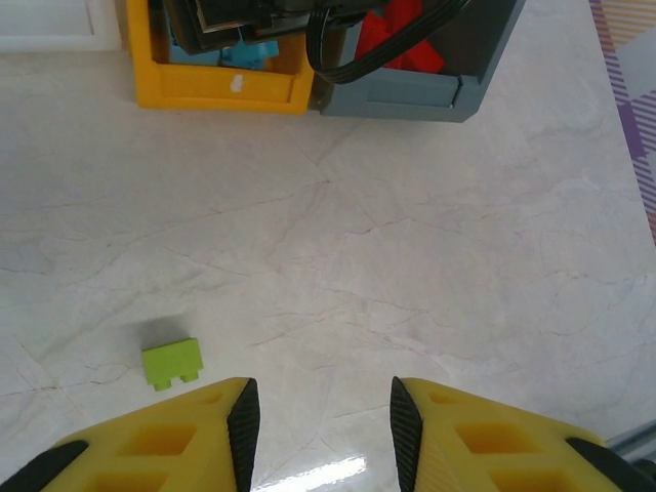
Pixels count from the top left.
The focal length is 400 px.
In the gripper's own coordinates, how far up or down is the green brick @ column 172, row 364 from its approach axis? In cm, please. 9.1 cm down
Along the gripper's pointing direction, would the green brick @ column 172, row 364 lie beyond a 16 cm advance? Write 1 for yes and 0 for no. 0
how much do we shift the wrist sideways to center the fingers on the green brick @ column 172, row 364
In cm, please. 8.7 cm left
